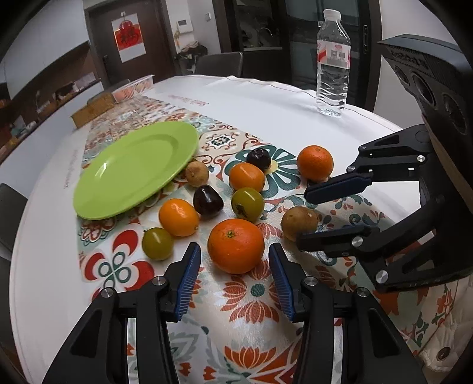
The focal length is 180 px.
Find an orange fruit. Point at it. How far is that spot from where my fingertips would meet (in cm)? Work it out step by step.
Where the fingertips would meet: pixel (234, 247), depth ≈ 13.1 cm
Orange fruit: pixel (235, 244), depth ≈ 11.4 cm
Ahead = object depth − fingertip depth = 11.4 − 13.1 = -1.7 cm
Right of the fingertips ≈ 0.1 cm
Down from the fingertips ≈ -0.6 cm
Distance = √(ahead² + right² + down²) = √((-1.7)² + 0.1² + (-0.6)²) = 1.8 cm
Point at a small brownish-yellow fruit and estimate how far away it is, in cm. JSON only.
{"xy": [298, 220], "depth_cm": 12.7}
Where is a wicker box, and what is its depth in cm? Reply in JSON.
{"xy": [105, 102], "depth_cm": 67.8}
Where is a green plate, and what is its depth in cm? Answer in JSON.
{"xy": [140, 163], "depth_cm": 24.3}
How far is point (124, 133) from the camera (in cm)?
36.7
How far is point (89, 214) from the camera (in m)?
0.166
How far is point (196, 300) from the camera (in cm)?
11.8
